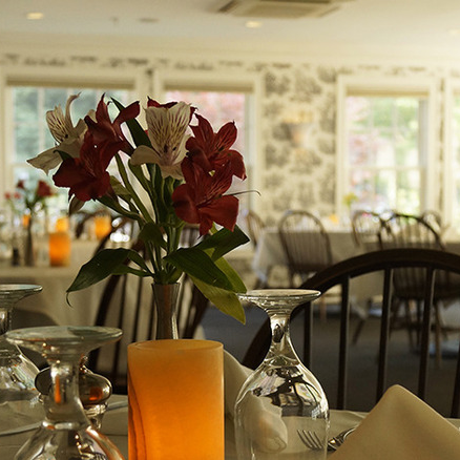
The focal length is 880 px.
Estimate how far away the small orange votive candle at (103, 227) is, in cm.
556.2
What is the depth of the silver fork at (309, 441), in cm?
75.3
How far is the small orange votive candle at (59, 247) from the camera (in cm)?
314.5
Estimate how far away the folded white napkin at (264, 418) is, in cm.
74.7
